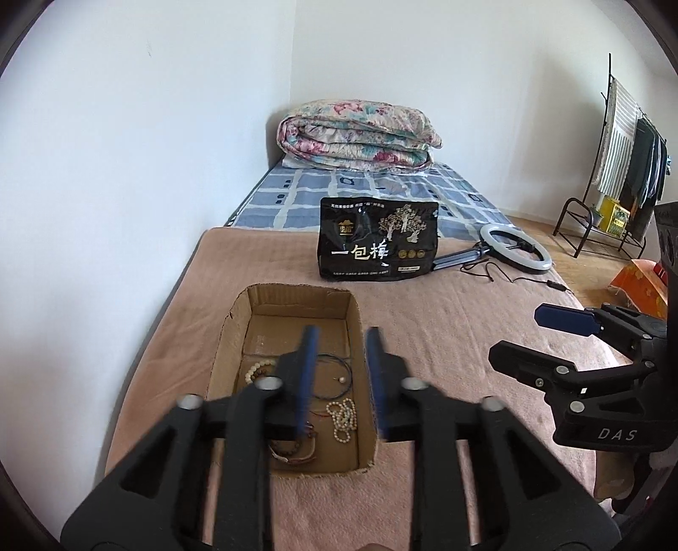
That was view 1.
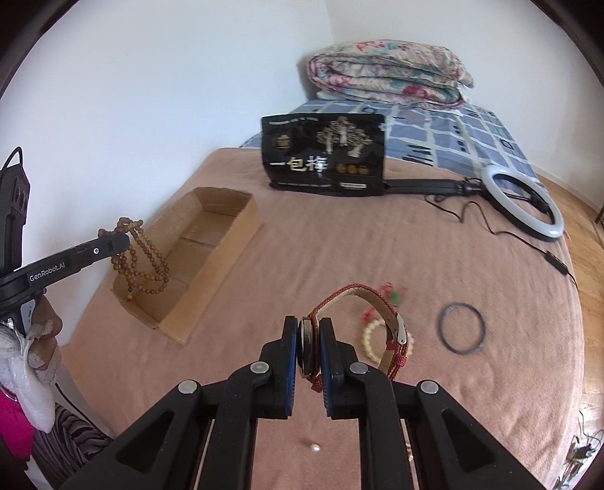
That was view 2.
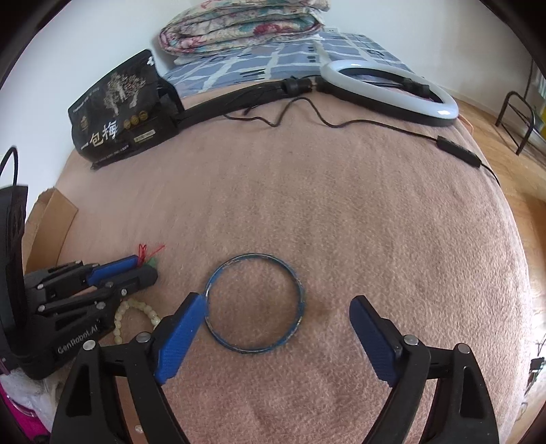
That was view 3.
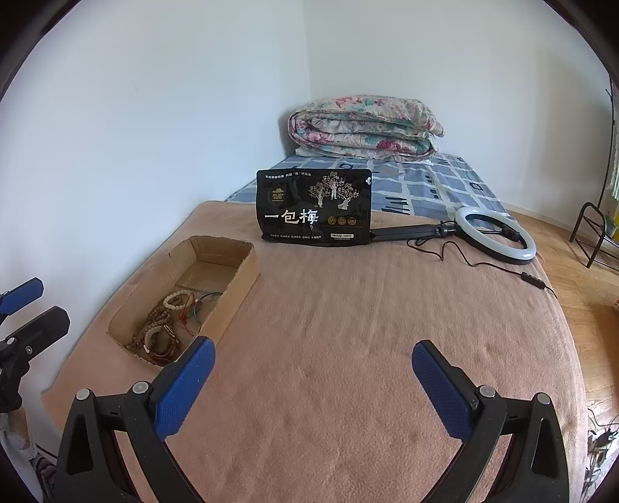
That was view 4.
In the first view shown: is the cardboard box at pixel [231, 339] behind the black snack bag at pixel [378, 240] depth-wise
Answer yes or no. No
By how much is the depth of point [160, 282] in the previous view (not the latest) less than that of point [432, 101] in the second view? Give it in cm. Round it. 56 centimetres
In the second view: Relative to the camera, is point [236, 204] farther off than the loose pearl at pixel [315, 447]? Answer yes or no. Yes
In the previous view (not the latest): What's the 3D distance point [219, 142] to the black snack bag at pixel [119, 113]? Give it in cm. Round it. 20 centimetres
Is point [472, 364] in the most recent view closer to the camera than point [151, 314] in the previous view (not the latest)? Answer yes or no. No
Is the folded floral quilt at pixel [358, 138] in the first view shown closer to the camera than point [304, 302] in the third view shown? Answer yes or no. No
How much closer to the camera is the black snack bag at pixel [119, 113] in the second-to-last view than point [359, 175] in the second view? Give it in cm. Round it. 16 centimetres
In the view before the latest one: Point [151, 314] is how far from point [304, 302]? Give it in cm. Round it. 12 centimetres
